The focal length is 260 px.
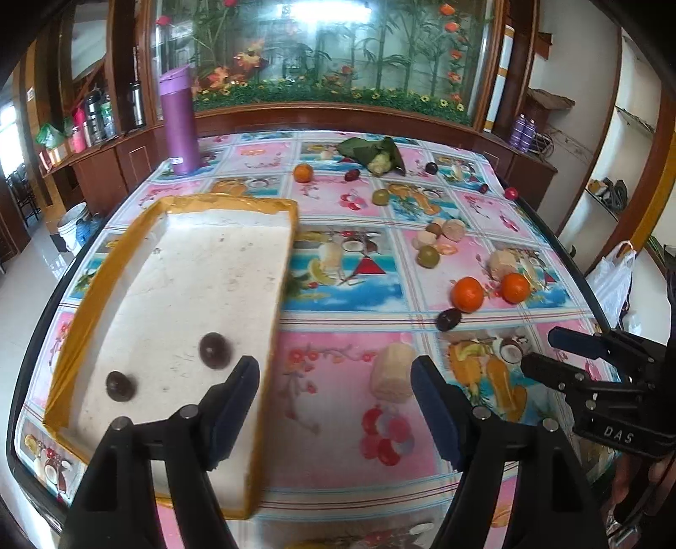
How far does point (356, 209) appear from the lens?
0.34 m

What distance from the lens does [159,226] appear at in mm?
262

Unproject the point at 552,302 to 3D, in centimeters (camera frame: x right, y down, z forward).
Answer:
(29.6, 1.5, 25.9)

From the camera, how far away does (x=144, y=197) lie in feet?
1.14

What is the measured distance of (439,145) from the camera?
0.52 metres

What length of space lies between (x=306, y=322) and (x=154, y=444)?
16.7 cm

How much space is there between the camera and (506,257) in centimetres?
25.8

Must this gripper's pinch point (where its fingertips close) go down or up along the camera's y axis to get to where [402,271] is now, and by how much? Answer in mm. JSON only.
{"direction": "up", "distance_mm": 56}

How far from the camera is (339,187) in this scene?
379mm

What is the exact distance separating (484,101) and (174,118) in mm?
1438

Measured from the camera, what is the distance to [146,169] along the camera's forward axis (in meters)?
1.05

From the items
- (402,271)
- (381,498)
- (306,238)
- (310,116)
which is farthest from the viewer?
(310,116)

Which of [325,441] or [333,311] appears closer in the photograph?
[325,441]

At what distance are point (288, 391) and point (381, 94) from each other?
137.4cm

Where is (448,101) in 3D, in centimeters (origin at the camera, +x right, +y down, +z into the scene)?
(61.0, -101.5, 101.5)

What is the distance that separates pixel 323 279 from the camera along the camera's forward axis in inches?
9.96

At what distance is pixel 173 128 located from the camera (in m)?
0.34

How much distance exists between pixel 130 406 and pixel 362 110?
132.8 centimetres

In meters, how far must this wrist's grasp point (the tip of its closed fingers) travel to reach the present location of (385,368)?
0.05

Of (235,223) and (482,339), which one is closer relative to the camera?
(482,339)

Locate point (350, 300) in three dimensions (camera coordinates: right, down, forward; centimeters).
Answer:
(1.5, 0.9, 23.8)

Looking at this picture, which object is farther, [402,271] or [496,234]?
[496,234]

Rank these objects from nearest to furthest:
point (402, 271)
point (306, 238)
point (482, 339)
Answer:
point (482, 339) → point (402, 271) → point (306, 238)

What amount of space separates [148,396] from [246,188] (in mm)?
321

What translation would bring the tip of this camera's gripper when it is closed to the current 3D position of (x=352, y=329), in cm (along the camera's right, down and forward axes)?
(1.6, -0.2, 8.8)

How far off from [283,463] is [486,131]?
179.1 cm

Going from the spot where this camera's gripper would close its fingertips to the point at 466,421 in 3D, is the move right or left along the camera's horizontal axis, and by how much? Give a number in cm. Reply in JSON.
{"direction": "right", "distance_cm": 4.3}
